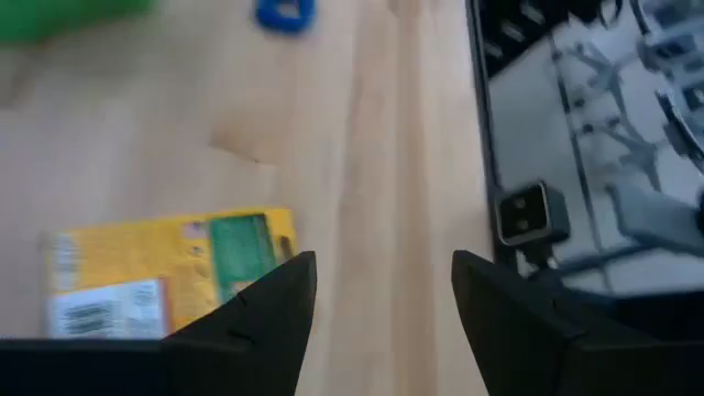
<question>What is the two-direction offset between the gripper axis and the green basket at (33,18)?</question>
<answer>16.9 cm to the left and 8.1 cm up</answer>
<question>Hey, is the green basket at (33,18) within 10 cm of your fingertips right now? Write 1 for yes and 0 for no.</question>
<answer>0</answer>
